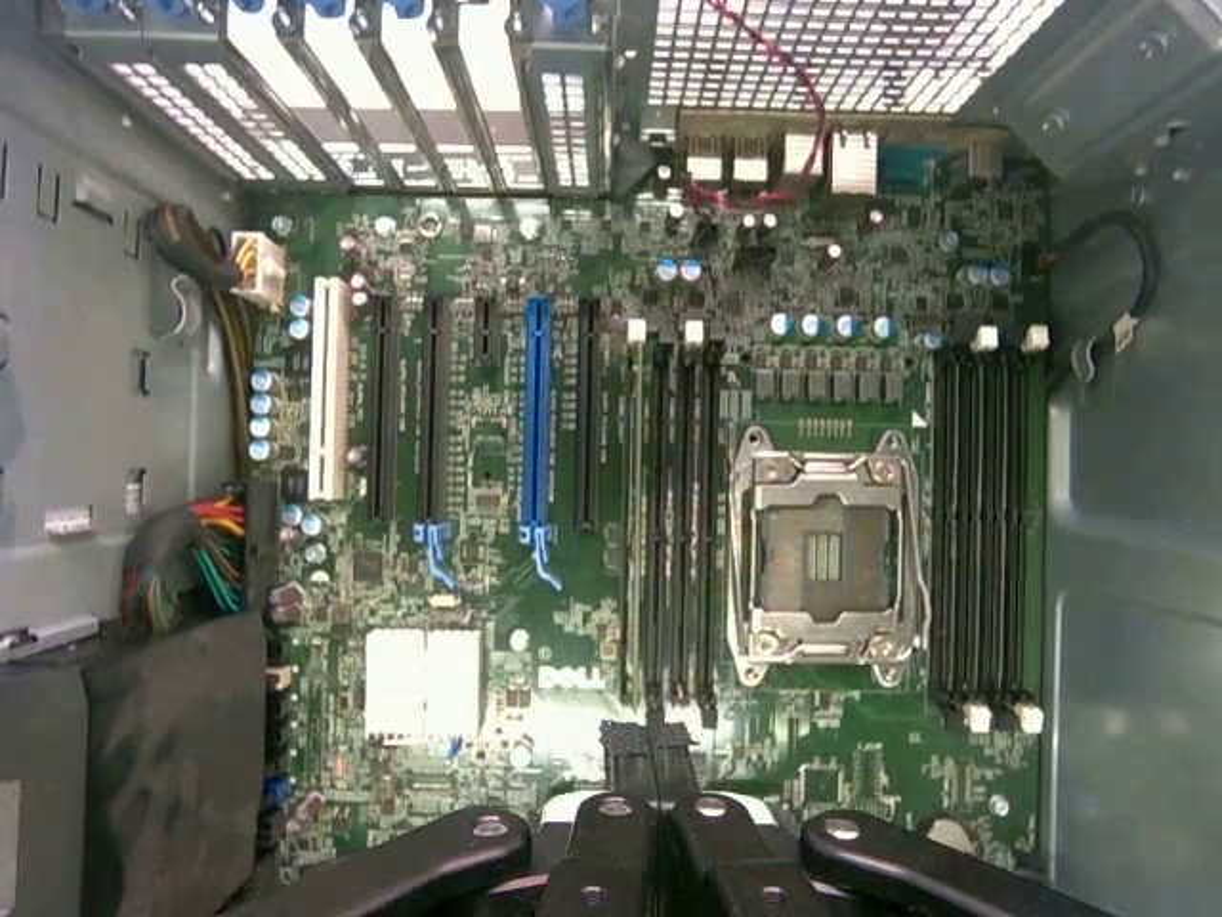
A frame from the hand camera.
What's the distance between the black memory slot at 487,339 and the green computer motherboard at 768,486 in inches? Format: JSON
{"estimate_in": 4.9}

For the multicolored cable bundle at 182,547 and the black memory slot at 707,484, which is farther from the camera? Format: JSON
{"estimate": "black memory slot"}

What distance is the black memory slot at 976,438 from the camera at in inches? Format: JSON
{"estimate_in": 11.9}

